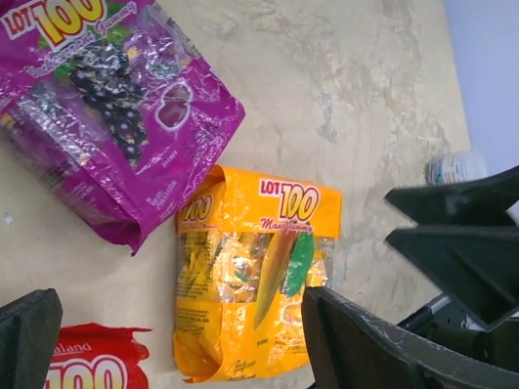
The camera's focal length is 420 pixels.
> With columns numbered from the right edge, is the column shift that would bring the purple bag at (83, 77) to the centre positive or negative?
negative
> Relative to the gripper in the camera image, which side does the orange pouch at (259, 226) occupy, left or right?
right
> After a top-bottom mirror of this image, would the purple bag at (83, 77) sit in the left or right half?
left
